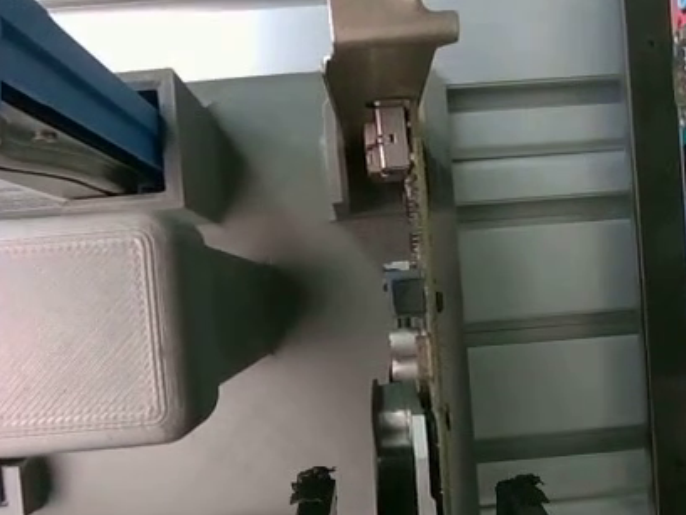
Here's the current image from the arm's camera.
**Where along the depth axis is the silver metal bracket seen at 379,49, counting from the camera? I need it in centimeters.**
10.2 cm

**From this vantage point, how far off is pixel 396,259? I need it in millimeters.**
218 mm

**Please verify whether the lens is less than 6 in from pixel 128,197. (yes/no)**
no

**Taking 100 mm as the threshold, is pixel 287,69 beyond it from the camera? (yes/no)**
yes

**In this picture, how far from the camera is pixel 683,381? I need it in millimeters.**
199 mm

